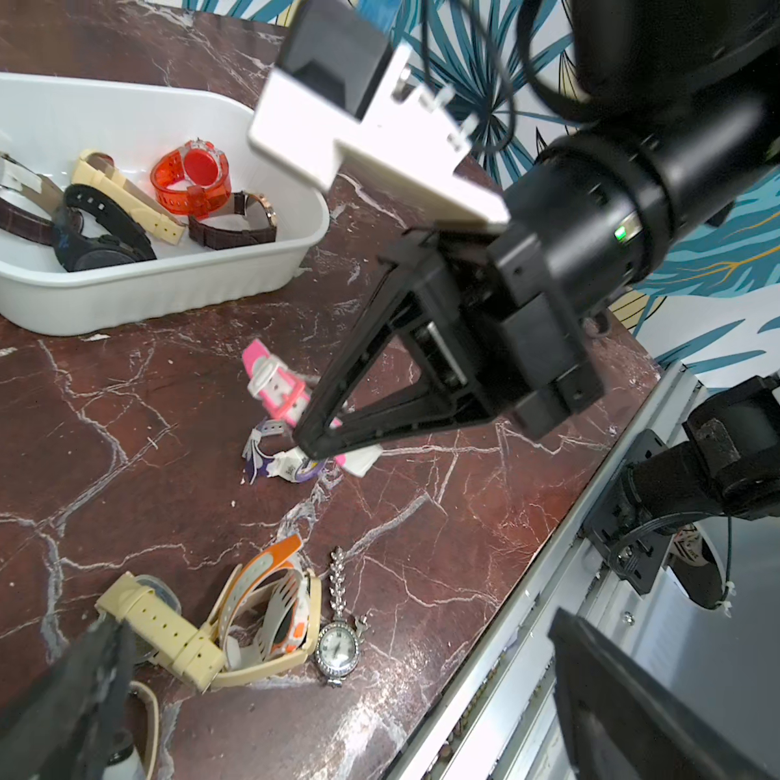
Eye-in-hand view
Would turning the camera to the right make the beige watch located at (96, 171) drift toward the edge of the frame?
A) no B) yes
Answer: B) yes
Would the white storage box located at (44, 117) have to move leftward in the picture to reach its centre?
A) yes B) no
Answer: B) no
